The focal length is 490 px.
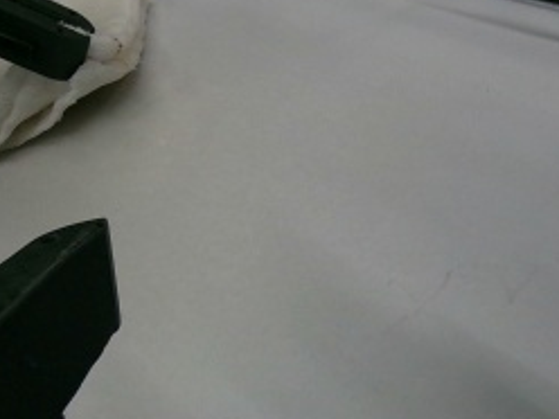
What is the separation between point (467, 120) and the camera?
18.5 cm

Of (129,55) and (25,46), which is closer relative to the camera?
(25,46)

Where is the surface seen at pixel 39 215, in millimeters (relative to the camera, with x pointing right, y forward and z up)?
(-101, 212, -2)

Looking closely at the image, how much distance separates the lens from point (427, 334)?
0.454 ft

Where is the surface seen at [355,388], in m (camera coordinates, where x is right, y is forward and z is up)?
(0.021, 0.134, -0.049)

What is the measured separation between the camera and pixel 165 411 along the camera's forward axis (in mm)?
145

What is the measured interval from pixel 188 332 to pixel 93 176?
0.096 m

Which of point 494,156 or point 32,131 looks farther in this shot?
point 32,131

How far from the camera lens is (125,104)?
248mm

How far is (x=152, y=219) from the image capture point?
0.194 meters

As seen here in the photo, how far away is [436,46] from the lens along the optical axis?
8.61 inches

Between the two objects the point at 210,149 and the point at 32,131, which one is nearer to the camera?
the point at 210,149

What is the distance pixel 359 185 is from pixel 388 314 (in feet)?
0.171

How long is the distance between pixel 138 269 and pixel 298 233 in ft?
0.195

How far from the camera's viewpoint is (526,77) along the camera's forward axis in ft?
0.629

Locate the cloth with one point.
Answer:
(1, 100)

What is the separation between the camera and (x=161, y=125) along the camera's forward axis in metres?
0.230

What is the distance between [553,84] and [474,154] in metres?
0.049
